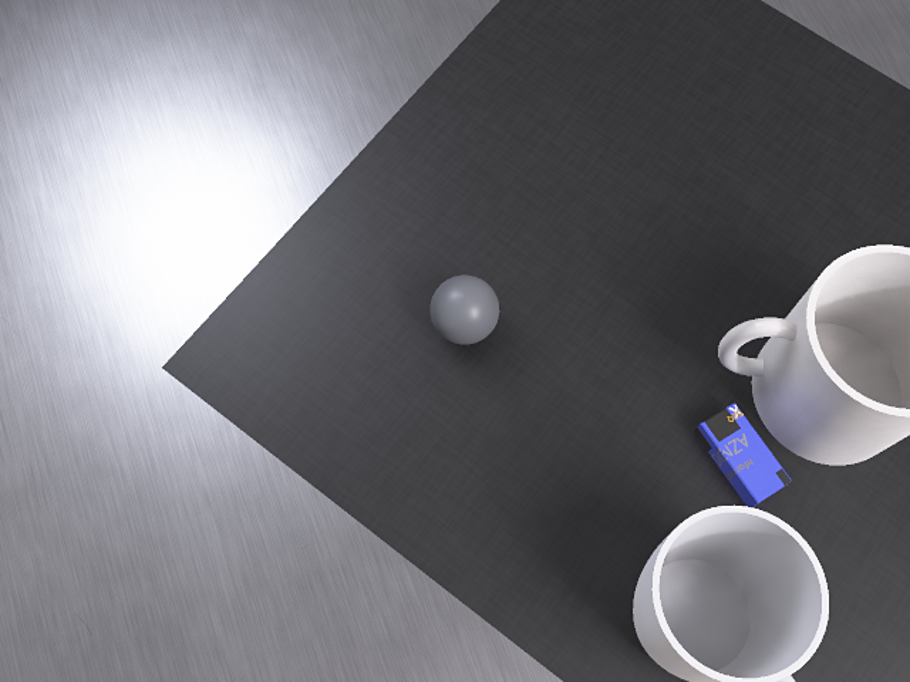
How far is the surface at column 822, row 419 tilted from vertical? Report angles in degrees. 1°
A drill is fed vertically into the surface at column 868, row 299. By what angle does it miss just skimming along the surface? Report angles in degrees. 1°
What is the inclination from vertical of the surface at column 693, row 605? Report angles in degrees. 90°
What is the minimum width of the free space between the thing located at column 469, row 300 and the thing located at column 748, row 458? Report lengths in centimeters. 12.7 cm
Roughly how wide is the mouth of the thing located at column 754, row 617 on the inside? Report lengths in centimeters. 7.5 cm
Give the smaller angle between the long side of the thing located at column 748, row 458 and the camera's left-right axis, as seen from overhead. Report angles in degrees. 58°
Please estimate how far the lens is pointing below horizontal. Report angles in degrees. 69°
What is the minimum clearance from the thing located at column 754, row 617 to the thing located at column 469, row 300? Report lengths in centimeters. 15.1 cm
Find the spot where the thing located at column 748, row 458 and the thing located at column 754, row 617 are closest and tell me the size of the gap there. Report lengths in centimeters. 3.2 cm
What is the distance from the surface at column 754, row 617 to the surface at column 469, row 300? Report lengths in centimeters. 22.8 cm
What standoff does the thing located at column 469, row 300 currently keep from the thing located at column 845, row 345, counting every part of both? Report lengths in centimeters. 12.3 cm
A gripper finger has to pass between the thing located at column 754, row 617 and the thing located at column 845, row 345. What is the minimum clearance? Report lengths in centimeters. 6.9 cm
